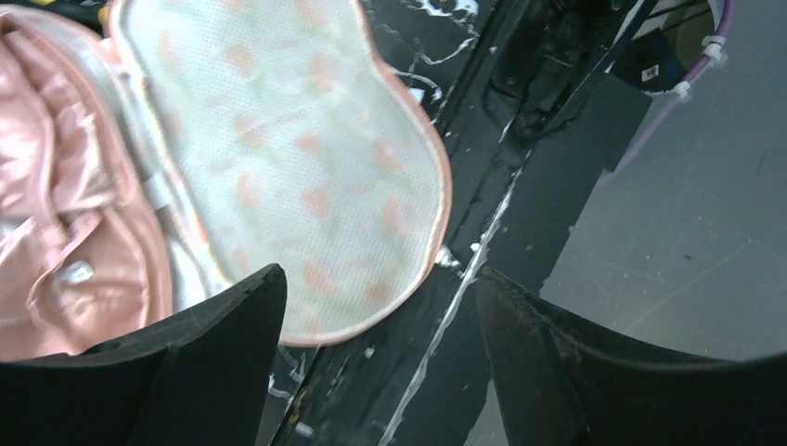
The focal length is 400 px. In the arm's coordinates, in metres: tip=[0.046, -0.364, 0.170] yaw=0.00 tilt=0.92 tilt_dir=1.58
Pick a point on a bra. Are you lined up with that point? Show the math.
Bra: at (56, 214)
Spot straight below the gripper: (384, 259)
Gap right in the image ≈ -0.218 m
Gap up in the image ≈ 0.030 m
Image right, in the arm's axes = (cos(yaw), sin(yaw)) = (cos(0.00), sin(0.00)) = (1.000, 0.000)
Image up, in the arm's axes = (-sin(yaw), cos(yaw)) = (0.000, 1.000)
Move = gap right · image right + gap up · image up = -0.218 · (1.000, 0.000) + 0.030 · (0.000, 1.000) = (-0.218, 0.030) m
Target = tip + move = (0.046, -0.364) + (-0.218, 0.030) = (-0.172, -0.334) m
Length of the move = √((-0.218)² + 0.030²) = 0.220 m
Lined up (within 0.02 m)? 0.220 ≥ 0.02, so no
